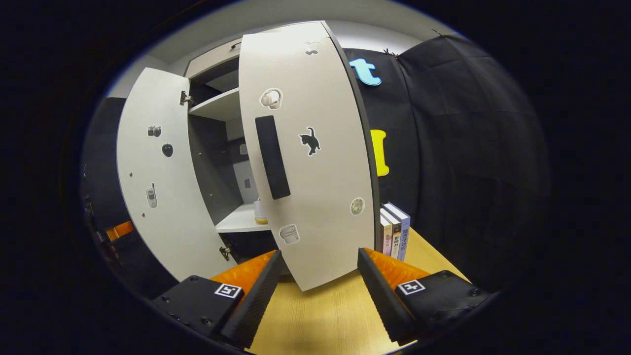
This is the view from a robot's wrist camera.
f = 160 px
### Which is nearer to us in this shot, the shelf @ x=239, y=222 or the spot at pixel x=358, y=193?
the spot at pixel x=358, y=193

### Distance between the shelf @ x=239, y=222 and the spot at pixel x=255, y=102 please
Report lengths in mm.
418 millimetres

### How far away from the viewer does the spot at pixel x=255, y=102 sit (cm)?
25.1 centimetres

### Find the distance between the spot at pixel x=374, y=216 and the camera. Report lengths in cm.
42.0 centimetres

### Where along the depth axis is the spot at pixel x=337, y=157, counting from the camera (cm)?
34.6 centimetres

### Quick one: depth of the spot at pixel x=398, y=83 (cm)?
80.1 centimetres

